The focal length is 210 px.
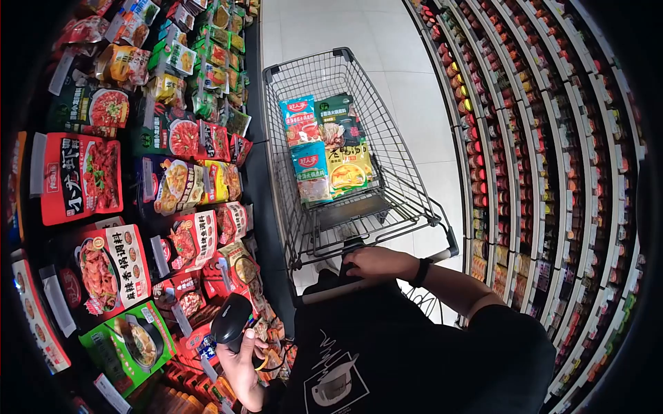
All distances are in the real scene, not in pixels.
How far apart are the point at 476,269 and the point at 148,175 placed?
6.412 feet

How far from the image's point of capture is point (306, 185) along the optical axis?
3.158 feet

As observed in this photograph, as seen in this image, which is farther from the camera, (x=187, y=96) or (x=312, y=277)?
(x=312, y=277)

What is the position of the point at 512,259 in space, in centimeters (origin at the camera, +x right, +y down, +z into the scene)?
(116.0, 32.8, 95.3)

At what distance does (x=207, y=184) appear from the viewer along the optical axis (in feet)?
2.173

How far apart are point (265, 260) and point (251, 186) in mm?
532

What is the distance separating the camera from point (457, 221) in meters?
1.562

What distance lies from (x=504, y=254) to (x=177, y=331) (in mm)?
1813

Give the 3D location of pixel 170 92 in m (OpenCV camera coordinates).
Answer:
(-0.541, -0.390, 0.478)

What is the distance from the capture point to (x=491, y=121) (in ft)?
3.447

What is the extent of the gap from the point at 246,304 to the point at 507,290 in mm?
1524

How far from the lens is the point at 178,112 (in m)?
0.533

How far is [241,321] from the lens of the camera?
11.83 inches

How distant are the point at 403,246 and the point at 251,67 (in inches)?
69.76

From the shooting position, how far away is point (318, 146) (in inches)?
37.02

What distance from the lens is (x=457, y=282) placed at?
1.274 feet

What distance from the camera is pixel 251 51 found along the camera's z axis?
1.244m

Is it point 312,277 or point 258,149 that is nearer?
point 258,149

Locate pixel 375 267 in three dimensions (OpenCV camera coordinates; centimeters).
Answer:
(10.3, 13.6, 46.7)

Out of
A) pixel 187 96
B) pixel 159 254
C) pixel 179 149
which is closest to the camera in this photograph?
pixel 159 254

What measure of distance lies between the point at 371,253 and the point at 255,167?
1.064 m

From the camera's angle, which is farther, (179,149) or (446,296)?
(179,149)

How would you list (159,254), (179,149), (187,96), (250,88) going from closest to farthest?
(159,254) → (179,149) → (187,96) → (250,88)
